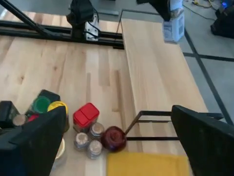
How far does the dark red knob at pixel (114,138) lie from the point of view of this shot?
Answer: about 40.7cm
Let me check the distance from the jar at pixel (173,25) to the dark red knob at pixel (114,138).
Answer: about 31.9cm
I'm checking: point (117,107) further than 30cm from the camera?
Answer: yes
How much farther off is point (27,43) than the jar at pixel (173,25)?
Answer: about 21.1cm
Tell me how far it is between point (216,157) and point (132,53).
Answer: about 44.2cm
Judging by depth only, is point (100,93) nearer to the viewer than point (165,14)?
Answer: no
